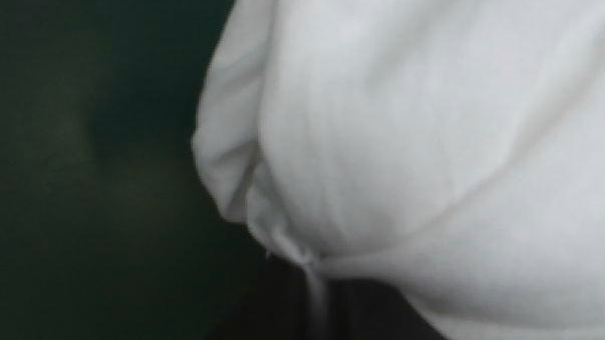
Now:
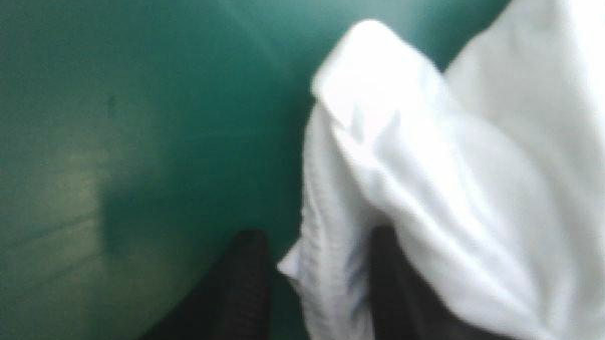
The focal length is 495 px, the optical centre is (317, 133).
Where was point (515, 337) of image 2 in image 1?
on the gripper
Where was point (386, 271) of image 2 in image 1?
on the gripper
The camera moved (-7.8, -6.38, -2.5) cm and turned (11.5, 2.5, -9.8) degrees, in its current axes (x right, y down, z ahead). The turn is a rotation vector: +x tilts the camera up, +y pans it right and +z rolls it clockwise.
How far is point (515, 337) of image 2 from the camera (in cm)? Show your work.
In image 1: it moves with the camera, so can't triangulate
Depth ≈ 7.3 cm
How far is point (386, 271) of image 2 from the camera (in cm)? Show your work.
In image 1: it moves with the camera, so can't triangulate
Depth ≈ 9.8 cm
